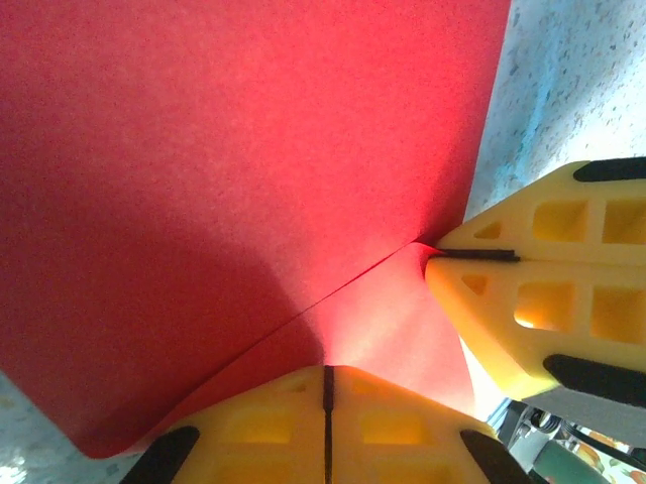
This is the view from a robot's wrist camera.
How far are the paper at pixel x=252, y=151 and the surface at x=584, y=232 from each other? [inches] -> About 2.8 in, straight-line.
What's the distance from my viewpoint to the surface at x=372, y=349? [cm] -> Around 10.3 cm.
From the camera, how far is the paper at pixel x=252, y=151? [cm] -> I'd say 5.6 cm.
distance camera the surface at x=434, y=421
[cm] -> Roughly 6.5 cm.
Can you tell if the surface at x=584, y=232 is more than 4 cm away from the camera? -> Yep
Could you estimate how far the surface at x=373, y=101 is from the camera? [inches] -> Somewhere near 2.6 in.
